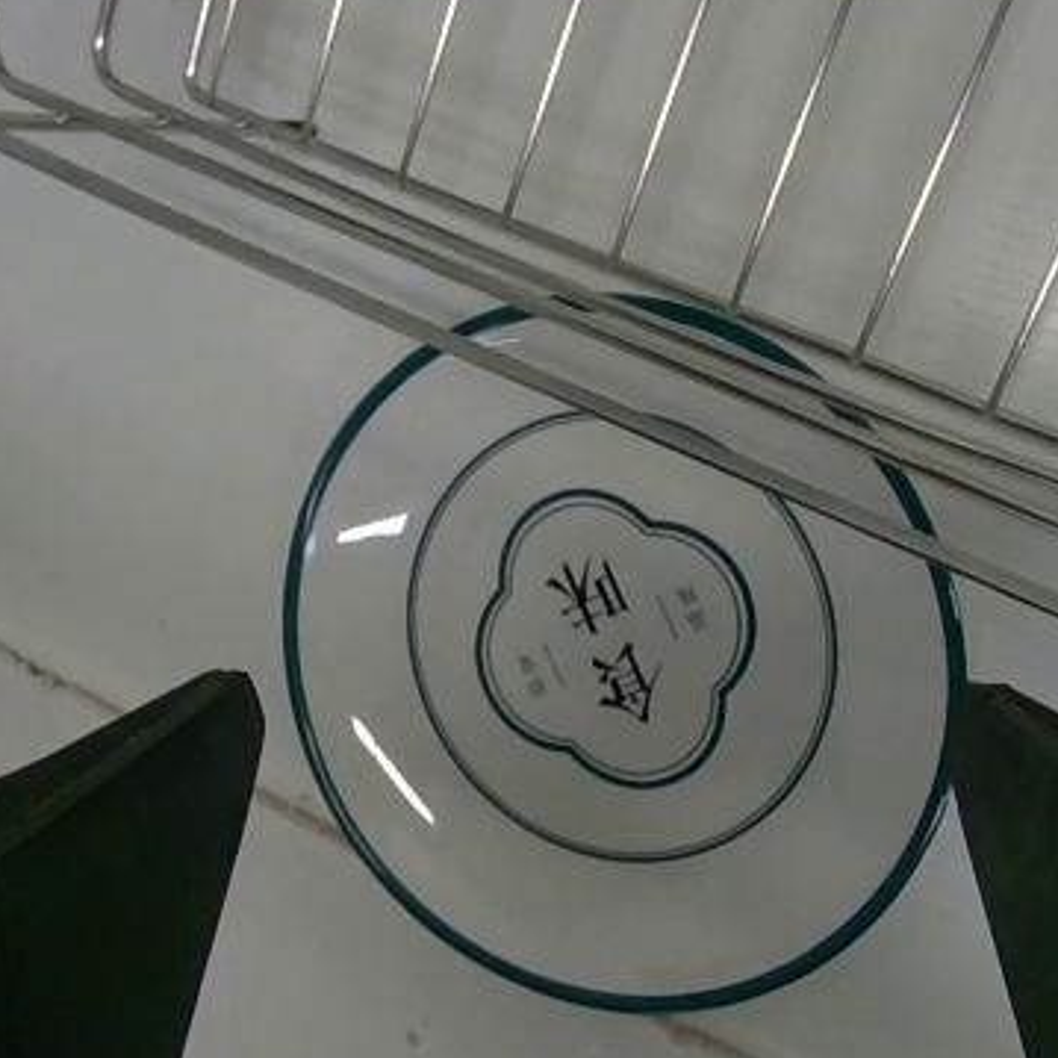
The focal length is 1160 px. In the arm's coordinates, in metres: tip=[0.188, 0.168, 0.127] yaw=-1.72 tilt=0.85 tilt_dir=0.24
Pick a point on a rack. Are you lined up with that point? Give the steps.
Rack: pixel (959, 104)
Where the gripper would land if lowered vertically: (825, 587)
Gap right in the picture: about 0.028 m
Gap up in the picture: about 0.107 m
Picture right, in the arm's axes = (cos(yaw), sin(yaw)) = (cos(-1.72), sin(-1.72)) = (-0.149, -0.989)
Picture up, in the arm's axes = (-sin(yaw), cos(yaw)) = (0.989, -0.149)
Move = gap right * picture right + gap up * picture up = 0.028 * (-0.149, -0.989) + 0.107 * (0.989, -0.149) = (0.102, -0.044) m
Target = tip + move = (0.188, 0.168) + (0.102, -0.044) = (0.290, 0.124) m
Distance to move = sqrt(0.102^2 + (-0.044)^2) = 0.111 m
Lined up (within 0.02 m)? 0.111 >= 0.02, so no
